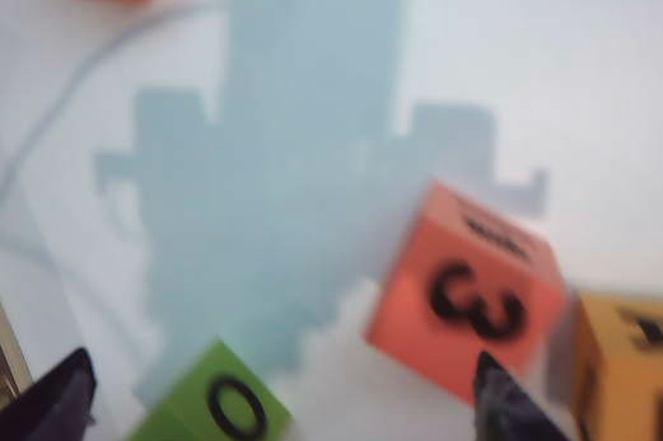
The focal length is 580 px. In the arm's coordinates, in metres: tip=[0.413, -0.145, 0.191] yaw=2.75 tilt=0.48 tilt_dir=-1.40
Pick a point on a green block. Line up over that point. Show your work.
Green block: pixel (228, 407)
Going straight down, the gripper lands at: (411, 197)
Error right in the picture ≈ -0.072 m
Error up in the picture ≈ -0.093 m
Picture right, in the arm's axes = (cos(yaw), sin(yaw)) = (cos(2.75), sin(2.75)) = (-0.924, 0.382)
Picture up, in the arm's axes = (-sin(yaw), cos(yaw)) = (-0.382, -0.924)
Move = error right × picture right + error up × picture up = -0.072 × (-0.924, 0.382) + (-0.093) × (-0.382, -0.924) = (0.102, 0.058) m
New position = tip + move = (0.413, -0.145) + (0.102, 0.058) = (0.515, -0.087) m
Distance to move = √(0.102² + 0.058²) = 0.117 m
Already lined up (within 0.02 m)? 0.117 ≥ 0.02, so no
